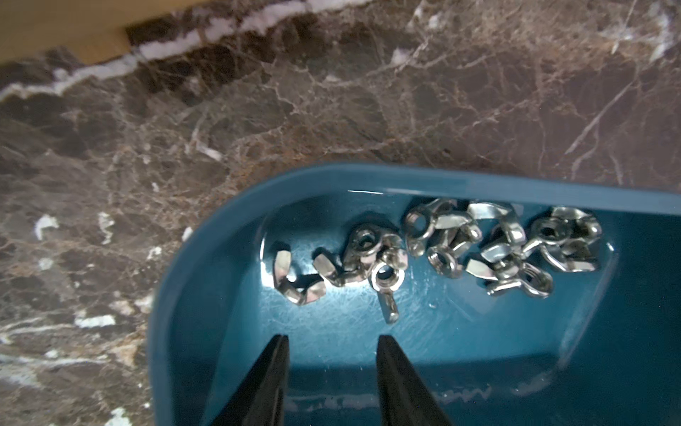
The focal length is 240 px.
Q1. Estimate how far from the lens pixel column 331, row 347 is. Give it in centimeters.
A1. 14.3

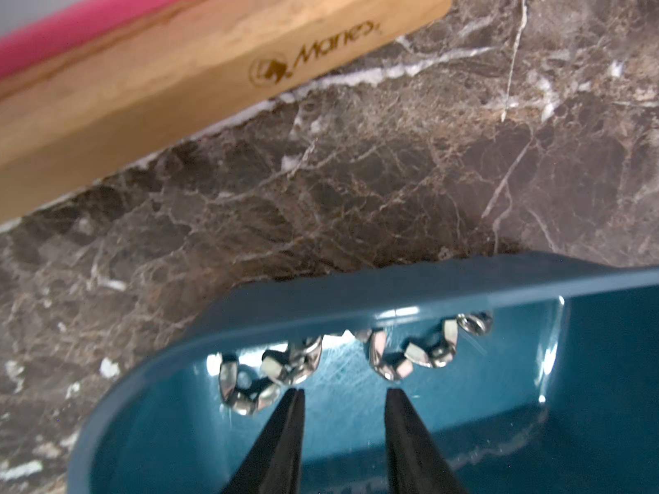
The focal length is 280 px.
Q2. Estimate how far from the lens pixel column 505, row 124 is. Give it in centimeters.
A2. 13.6

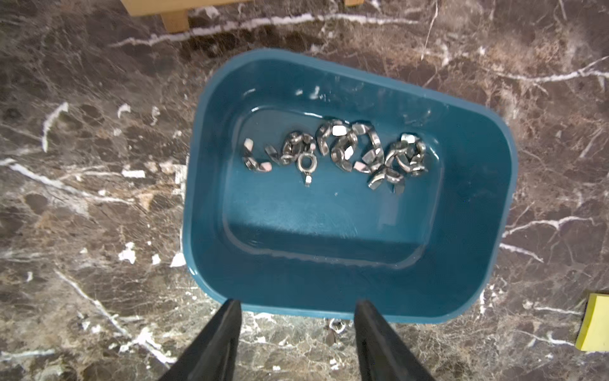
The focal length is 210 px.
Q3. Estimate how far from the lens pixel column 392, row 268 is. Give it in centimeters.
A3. 22.9

